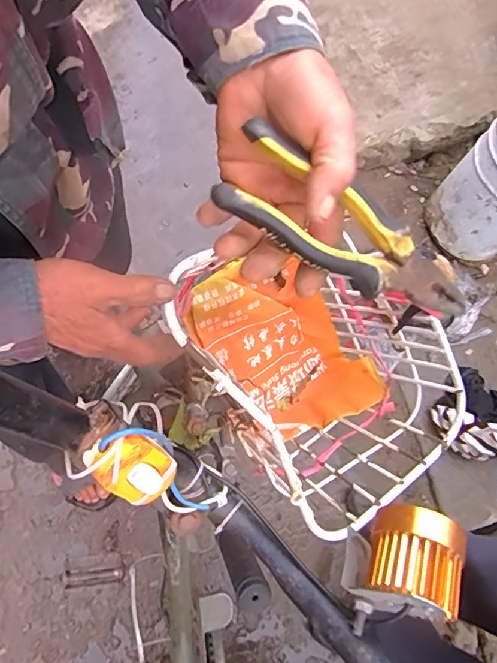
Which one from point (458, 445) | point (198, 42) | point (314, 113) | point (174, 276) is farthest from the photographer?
point (458, 445)

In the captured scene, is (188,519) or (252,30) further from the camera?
(188,519)

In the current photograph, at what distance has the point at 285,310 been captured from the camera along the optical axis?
647 mm

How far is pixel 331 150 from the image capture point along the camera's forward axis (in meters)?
0.272

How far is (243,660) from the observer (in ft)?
3.581

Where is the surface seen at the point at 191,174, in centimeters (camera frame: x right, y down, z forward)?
(-17.3, -47.6, 144.4)

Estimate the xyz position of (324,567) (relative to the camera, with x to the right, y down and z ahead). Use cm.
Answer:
(18.3, 56.8, 115.1)

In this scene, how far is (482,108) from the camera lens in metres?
1.541

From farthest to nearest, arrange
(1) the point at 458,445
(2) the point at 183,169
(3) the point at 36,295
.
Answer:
(2) the point at 183,169 → (1) the point at 458,445 → (3) the point at 36,295

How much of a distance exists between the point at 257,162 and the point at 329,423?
0.439m

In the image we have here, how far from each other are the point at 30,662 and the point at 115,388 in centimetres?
61.1

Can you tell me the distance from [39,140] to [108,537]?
3.224 ft

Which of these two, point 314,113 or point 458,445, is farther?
point 458,445

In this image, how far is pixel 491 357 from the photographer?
140.6 centimetres

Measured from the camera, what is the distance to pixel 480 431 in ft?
3.959

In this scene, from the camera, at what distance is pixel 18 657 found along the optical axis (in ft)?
3.400

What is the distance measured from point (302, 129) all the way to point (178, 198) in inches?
47.69

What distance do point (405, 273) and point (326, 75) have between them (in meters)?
0.133

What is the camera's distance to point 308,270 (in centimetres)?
31.3

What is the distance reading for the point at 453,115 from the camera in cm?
151.2

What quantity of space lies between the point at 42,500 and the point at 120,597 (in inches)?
11.30

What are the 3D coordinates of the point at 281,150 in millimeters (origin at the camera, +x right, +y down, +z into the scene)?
(20, -107, 282)
